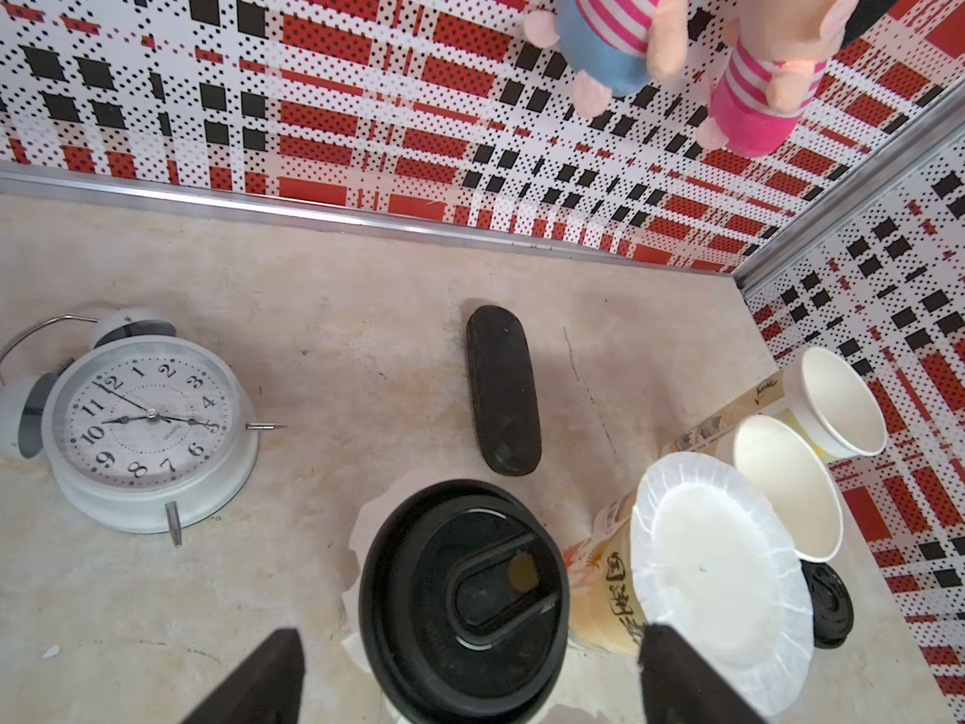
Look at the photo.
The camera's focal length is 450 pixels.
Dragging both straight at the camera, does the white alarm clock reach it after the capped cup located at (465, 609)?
Yes
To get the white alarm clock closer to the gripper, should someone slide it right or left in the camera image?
Right
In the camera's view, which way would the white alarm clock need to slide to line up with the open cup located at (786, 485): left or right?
Right
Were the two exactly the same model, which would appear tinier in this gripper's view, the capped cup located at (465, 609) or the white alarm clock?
The white alarm clock
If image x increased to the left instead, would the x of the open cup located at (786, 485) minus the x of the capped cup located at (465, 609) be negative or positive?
Negative
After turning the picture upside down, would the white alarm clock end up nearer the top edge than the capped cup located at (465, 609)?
No
